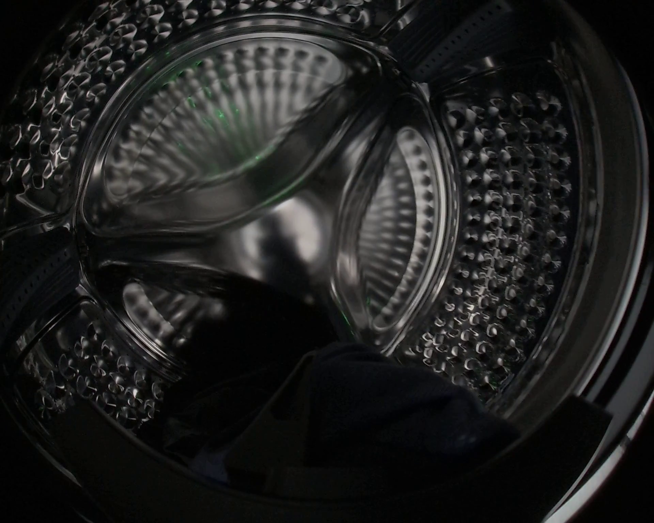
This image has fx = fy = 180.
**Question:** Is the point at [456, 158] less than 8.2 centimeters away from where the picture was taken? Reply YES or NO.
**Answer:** NO

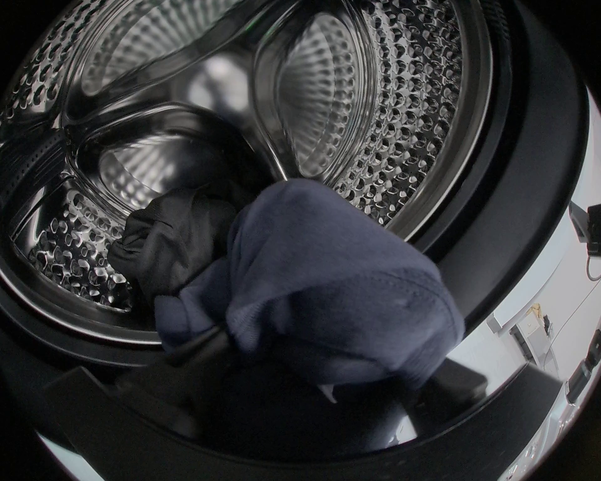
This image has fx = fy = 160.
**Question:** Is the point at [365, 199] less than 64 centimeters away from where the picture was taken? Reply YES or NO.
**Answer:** YES

